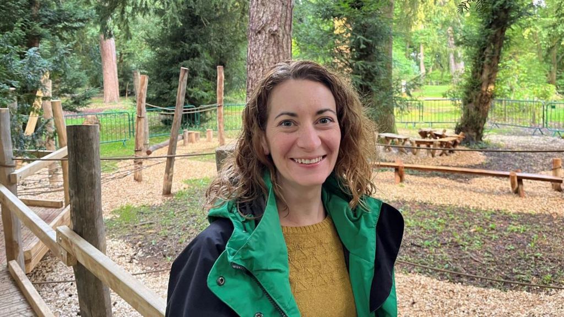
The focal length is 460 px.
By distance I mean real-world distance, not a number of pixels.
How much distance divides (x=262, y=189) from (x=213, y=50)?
55.4ft

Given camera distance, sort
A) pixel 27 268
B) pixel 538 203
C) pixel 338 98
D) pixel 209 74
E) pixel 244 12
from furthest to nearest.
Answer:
pixel 209 74 > pixel 244 12 > pixel 538 203 > pixel 27 268 > pixel 338 98

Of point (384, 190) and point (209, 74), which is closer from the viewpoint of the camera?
point (384, 190)

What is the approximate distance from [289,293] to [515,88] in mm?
25746

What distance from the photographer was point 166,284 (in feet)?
17.1

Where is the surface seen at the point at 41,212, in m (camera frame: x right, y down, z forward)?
(-3.36, 0.76, 6.40)

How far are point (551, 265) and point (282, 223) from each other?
525cm

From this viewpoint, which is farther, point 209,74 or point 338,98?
point 209,74

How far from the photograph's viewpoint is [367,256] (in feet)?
4.16

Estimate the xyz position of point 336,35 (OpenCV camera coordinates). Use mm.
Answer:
(1249, -2835, 10570)

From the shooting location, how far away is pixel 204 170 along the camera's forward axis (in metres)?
11.3

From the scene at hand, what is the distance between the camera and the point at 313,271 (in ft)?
4.05

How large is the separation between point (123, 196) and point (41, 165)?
13.2 ft

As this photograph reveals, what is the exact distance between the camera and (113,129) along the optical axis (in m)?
17.3

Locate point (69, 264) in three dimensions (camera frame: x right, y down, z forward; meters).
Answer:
(-1.18, 0.59, 2.54)

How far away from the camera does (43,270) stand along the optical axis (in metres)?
5.73

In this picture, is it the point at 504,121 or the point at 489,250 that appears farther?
the point at 504,121

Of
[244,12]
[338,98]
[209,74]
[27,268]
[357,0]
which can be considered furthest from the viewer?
[209,74]

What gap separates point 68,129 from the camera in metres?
2.37

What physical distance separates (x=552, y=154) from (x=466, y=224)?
806cm

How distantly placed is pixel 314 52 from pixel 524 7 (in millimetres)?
5704

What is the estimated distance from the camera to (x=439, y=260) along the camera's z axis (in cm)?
559

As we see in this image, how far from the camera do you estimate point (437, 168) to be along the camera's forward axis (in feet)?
27.6
